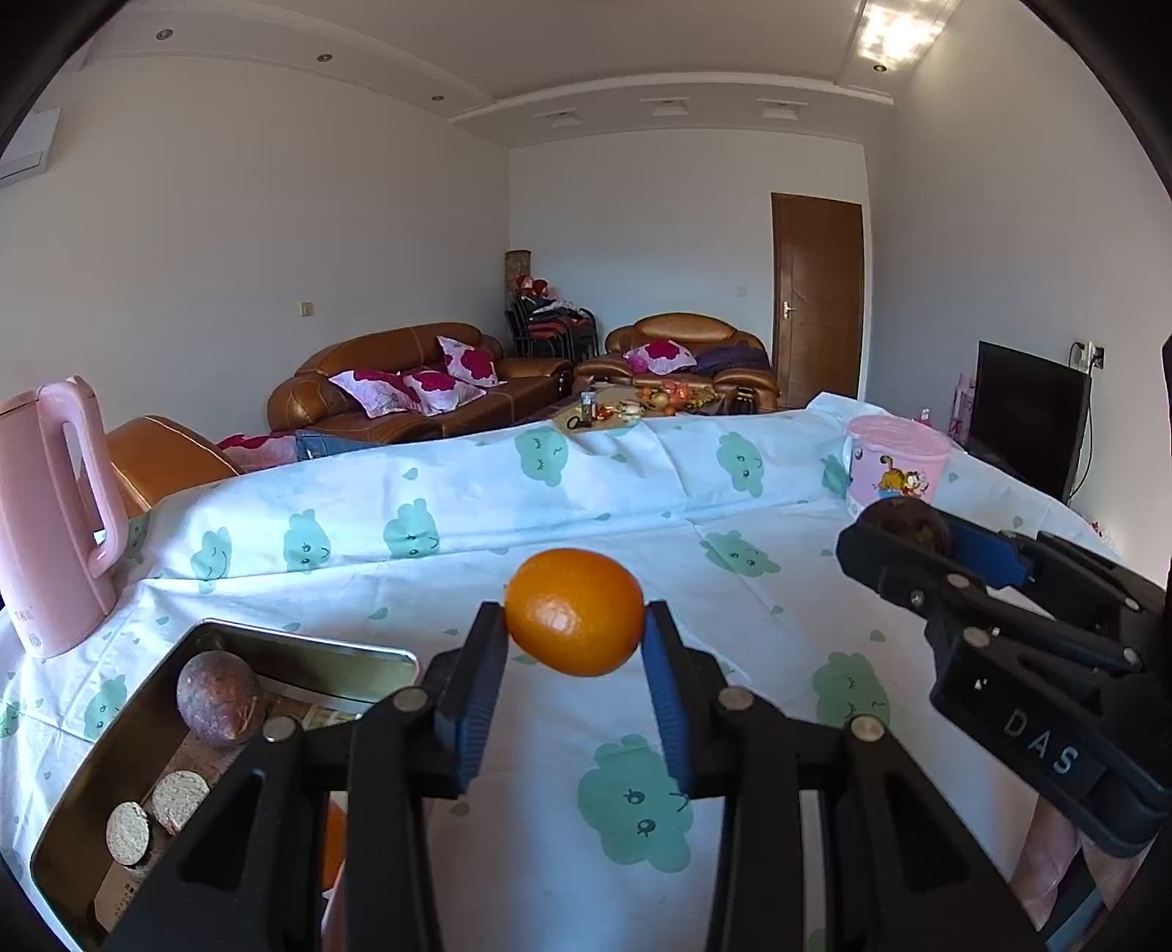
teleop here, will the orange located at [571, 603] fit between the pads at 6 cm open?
Yes.

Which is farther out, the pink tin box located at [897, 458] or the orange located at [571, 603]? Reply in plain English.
the pink tin box

